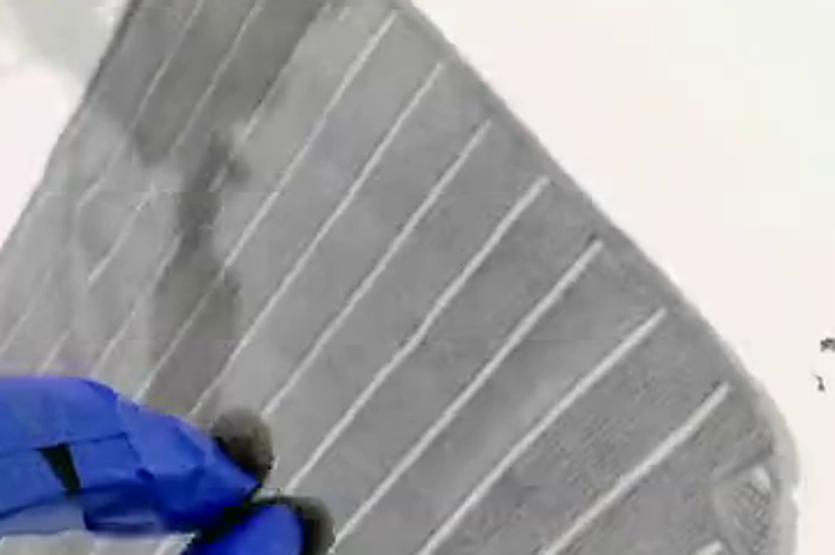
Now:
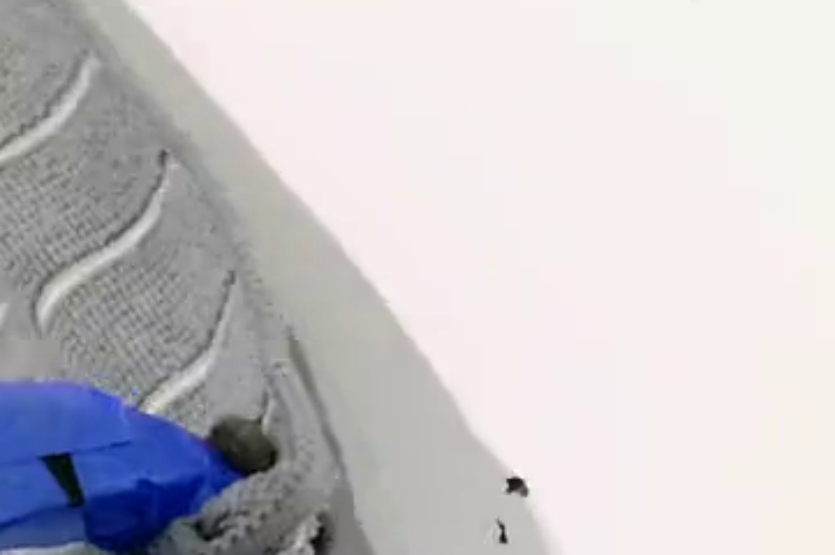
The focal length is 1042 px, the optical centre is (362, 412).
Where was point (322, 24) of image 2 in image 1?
[684, 83]
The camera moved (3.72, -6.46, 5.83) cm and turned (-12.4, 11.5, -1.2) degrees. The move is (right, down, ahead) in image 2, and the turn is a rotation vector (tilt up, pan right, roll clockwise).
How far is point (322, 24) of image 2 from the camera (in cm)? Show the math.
Match in image 1: (684, 83)
Lens distortion: small
Corrected for the turn = (684, 83) rotated by (12.4, -11.5, 1.2) degrees = (494, -162)
Shift in y = -162 − 24 = -186 px
Pixels from centre = -162 − 412 = -574 px
Depth = (focal length × move down − pixels from centre × move ahead) / shift = (1042 × (-6.46) − (-574) × 5.83) / (-186) = (-6731.32 − (-3346.42)) / (-186) = -3384.9 / (-186) = 18.2 cm
